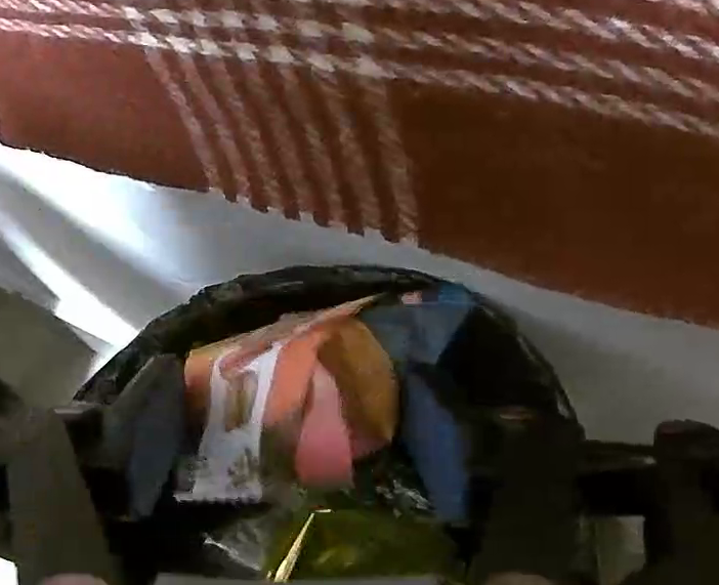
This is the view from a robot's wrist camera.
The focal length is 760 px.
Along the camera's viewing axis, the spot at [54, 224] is 23.9 in out.
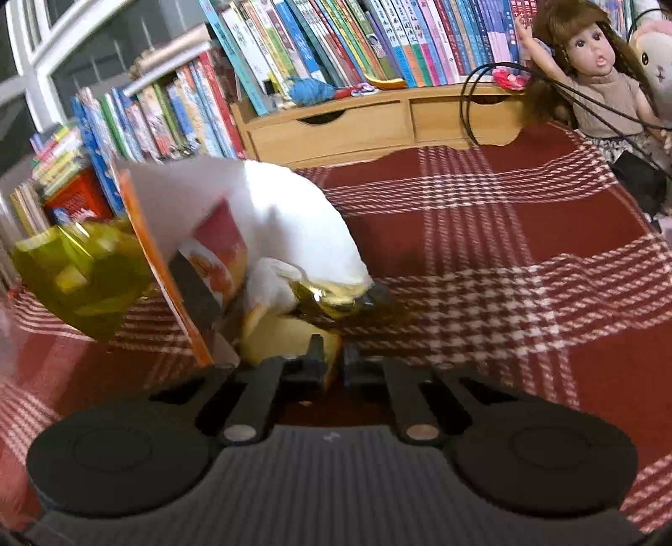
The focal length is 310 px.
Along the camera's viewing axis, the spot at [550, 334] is 6.0 in out.
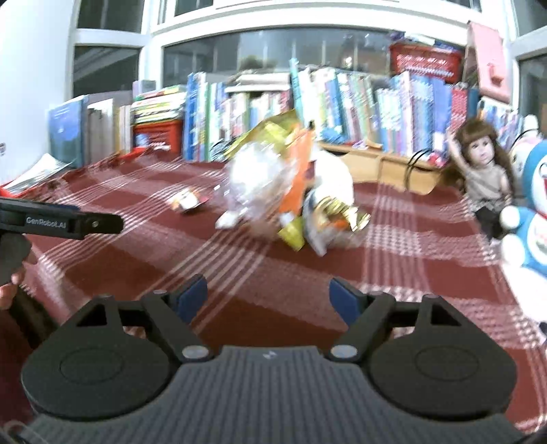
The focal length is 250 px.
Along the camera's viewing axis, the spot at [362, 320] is 2.8 in out.
